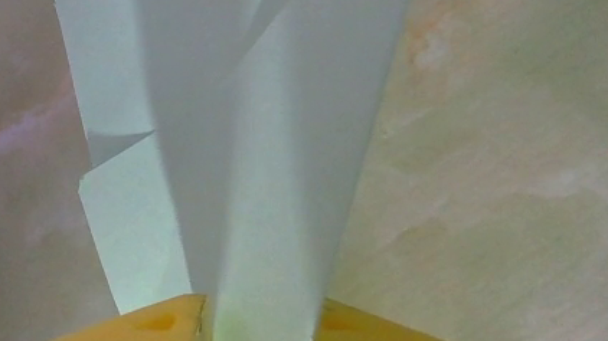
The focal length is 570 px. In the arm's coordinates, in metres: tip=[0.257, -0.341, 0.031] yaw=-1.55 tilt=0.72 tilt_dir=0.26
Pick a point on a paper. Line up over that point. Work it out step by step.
Paper: pixel (255, 53)
Going straight down, the gripper lands at: (264, 277)
Offset right in the picture ≈ -0.001 m
Offset up in the picture ≈ 0.044 m
Picture right, in the arm's axes = (cos(yaw), sin(yaw)) = (cos(-1.55), sin(-1.55)) = (0.021, -1.000)
Picture up, in the arm's axes = (-sin(yaw), cos(yaw)) = (1.000, 0.021)
Move = offset right × picture right + offset up × picture up = -0.001 × (0.021, -1.000) + 0.044 × (1.000, 0.021) = (0.044, 0.002) m
Goal = tip + move = (0.257, -0.341) + (0.044, 0.002) = (0.301, -0.339) m
Distance to move = √(0.044² + 0.002²) = 0.044 m
Lined up before moving (within 0.02 m)? 0.044 ≥ 0.02, so no
